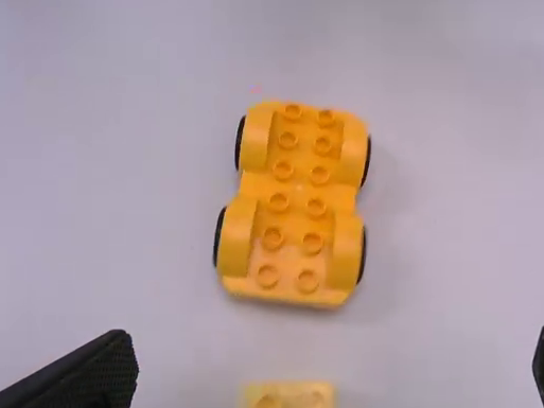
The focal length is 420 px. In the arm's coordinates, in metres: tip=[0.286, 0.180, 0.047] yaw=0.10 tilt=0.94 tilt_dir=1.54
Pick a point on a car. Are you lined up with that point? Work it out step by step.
Car: pixel (291, 236)
Where the gripper would land, going straight down: (303, 377)
Gap right in the picture ≈ -0.008 m
Gap up in the picture ≈ 0.054 m
Picture right, in the arm's axes = (cos(yaw), sin(yaw)) = (cos(0.10), sin(0.10)) = (0.995, 0.100)
Picture up, in the arm's axes = (-sin(yaw), cos(yaw)) = (-0.100, 0.995)
Move = gap right × picture right + gap up × picture up = -0.008 × (0.995, 0.100) + 0.054 × (-0.100, 0.995) = (-0.013, 0.053) m
Target = tip + move = (0.286, 0.180) + (-0.013, 0.053) = (0.273, 0.233) m
Length of the move = √((-0.013)² + 0.053²) = 0.055 m
Lined up (within 0.02 m)? 0.055 ≥ 0.02, so no
